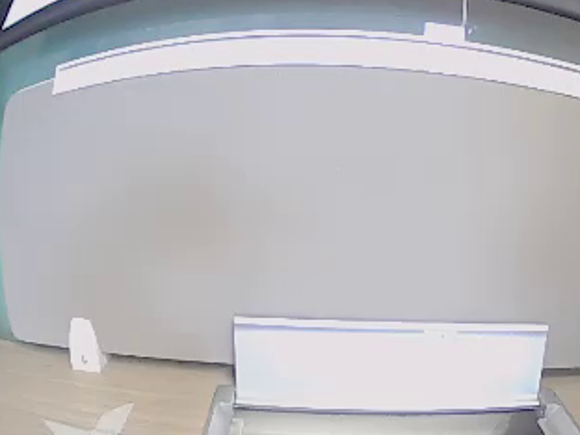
[request] How far is point (194,62) to point (573,316) (cm)?
[reply] 46.4 centimeters
[request] Determine whether point (38,181) is located at a distance greater than 90 centimeters from the camera. Answer yes or no.
[reply] no
[request] How far would I have to move to get from point (38,181) to point (21,201) in a straight line (cm)?
[reply] 3.9 centimeters
